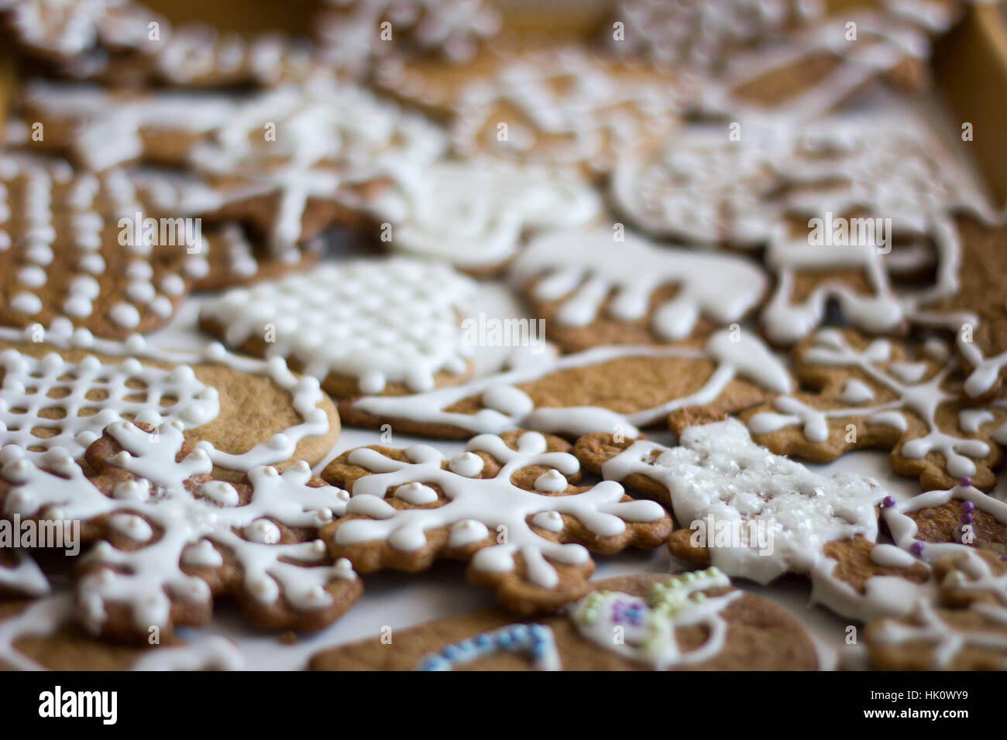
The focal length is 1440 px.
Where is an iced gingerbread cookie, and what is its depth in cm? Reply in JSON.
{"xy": [593, 632], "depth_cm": 26.5}
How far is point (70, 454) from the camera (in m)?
0.286
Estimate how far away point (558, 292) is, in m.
0.361
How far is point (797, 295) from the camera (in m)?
0.359
